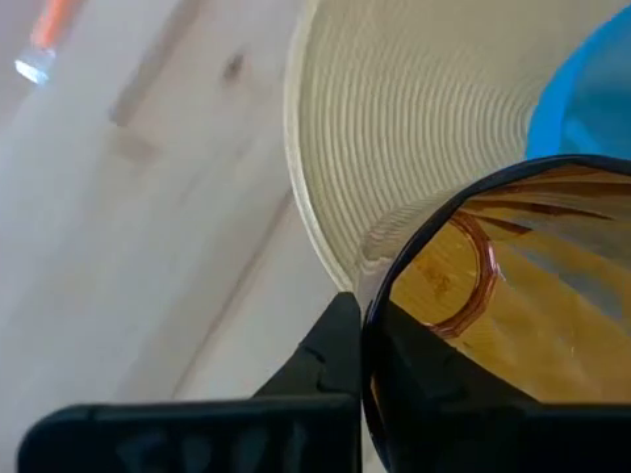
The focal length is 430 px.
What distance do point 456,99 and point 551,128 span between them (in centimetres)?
7.2

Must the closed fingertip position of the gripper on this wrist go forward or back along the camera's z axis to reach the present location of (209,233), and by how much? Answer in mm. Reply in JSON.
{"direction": "forward", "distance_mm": 162}

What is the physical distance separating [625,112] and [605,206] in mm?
231

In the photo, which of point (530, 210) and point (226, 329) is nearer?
point (530, 210)

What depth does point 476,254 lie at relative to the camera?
138 millimetres

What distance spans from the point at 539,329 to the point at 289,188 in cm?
17.8

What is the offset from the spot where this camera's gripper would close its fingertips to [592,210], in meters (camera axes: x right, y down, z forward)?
(0.067, -0.028, 0.013)

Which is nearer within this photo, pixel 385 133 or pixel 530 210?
pixel 530 210

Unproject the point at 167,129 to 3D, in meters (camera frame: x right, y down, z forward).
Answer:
(-0.090, -0.065, 0.264)

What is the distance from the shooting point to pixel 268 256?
10.85 inches

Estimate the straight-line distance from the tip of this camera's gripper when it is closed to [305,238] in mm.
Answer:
170

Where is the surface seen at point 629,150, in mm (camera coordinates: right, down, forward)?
(223, -61, 292)

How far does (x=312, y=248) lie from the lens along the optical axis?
10.95 inches

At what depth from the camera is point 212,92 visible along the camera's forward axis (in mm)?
264

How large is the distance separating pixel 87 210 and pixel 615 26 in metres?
0.320

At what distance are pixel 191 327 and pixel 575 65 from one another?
27.1 cm

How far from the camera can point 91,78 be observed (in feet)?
0.843

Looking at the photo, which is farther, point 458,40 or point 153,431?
point 458,40

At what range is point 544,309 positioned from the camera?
0.427 feet

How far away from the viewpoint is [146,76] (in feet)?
0.853

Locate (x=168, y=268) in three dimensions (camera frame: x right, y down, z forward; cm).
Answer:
(-9.2, 2.0, 27.0)

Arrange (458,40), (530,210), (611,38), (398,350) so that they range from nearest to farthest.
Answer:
(398,350) → (530,210) → (611,38) → (458,40)

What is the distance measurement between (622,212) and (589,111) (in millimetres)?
213

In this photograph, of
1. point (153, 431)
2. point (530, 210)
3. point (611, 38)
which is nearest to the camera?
point (153, 431)

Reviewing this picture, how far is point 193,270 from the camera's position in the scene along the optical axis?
0.891ft

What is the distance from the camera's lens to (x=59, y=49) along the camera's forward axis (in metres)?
0.254

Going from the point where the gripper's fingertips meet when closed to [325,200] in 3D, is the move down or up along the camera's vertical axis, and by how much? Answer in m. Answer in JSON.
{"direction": "up", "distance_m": 0.043}
